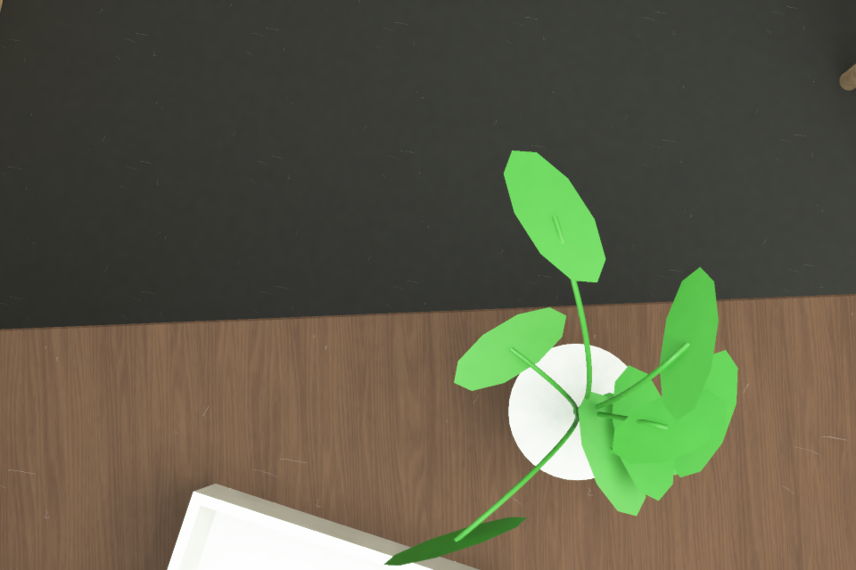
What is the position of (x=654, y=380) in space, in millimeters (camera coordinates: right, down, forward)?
(218, 92, 1305)

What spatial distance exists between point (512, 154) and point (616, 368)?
326mm

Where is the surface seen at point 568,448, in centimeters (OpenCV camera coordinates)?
(12.3, 14.4, 119.3)

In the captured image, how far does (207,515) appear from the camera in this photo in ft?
4.072

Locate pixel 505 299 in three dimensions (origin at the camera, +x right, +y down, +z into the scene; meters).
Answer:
(0.115, 0.022, 2.033)

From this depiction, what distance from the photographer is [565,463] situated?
3.909 feet

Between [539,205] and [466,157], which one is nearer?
[539,205]

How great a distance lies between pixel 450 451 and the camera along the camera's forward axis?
4.265 feet

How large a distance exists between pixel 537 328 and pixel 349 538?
0.277 m

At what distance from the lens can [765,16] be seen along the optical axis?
2.069 m

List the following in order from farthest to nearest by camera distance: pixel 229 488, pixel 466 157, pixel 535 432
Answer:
1. pixel 466 157
2. pixel 229 488
3. pixel 535 432

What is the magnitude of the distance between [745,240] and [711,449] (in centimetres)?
101.1

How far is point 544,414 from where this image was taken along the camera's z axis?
3.922ft

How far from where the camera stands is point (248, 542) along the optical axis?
129.0cm

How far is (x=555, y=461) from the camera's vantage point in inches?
46.91

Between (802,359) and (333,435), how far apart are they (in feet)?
1.498

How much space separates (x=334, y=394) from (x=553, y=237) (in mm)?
435

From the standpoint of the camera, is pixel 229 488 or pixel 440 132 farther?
pixel 440 132

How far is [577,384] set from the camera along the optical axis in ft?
3.929

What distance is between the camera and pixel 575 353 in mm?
1200

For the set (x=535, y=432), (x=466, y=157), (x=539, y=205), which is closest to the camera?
(x=539, y=205)

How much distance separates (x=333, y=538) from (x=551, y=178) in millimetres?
413
